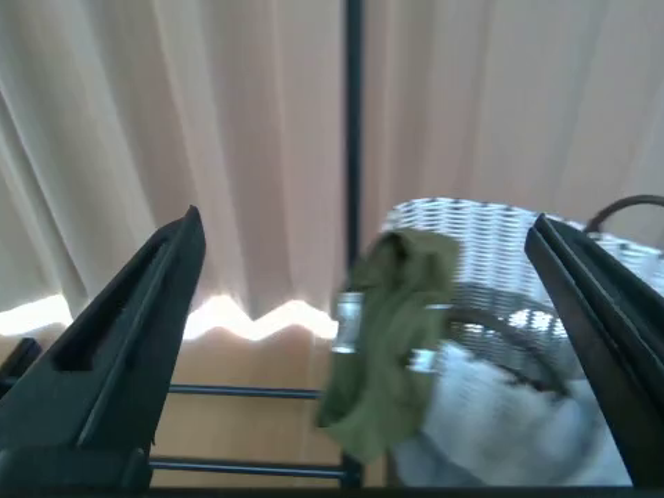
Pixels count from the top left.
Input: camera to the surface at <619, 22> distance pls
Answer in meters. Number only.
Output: 0.740
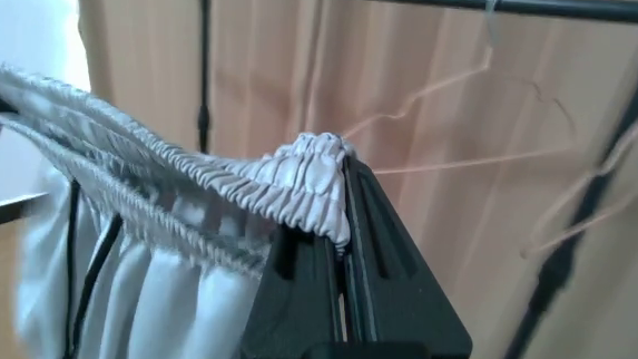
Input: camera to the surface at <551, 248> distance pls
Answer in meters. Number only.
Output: 0.783
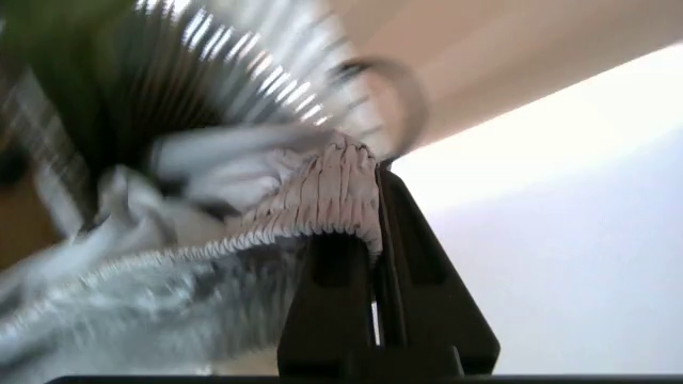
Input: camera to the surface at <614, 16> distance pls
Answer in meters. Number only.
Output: 0.537
